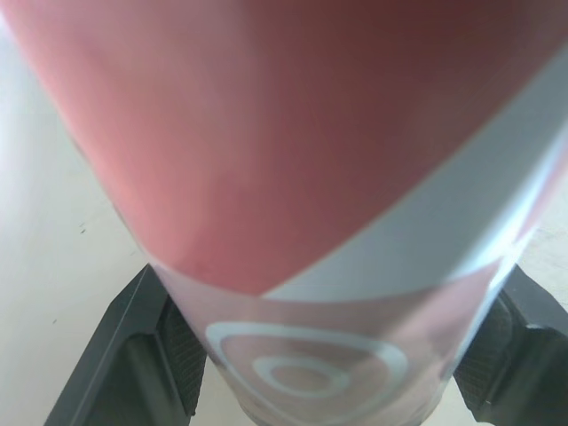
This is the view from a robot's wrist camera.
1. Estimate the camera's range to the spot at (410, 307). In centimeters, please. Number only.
5.5
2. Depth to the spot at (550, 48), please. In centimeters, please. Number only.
4.0
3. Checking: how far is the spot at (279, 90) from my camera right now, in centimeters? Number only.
4.0
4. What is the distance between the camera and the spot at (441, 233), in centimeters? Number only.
4.9
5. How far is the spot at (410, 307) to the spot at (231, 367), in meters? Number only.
0.033
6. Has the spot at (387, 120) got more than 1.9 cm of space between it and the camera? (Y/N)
Y
